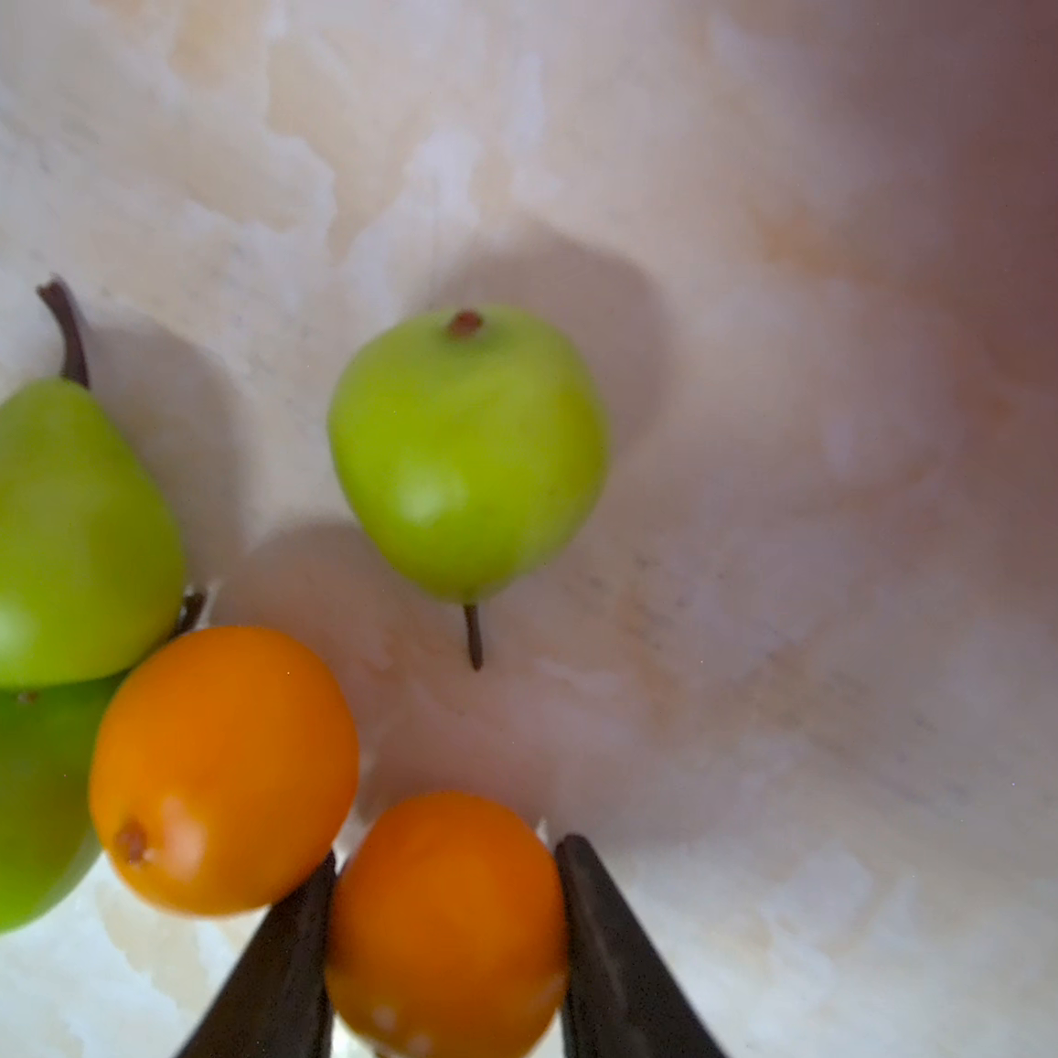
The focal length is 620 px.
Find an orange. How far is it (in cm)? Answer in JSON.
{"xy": [448, 935], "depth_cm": 7.3}
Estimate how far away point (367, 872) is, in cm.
7.9
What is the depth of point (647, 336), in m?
0.082
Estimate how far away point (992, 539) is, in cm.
8.5
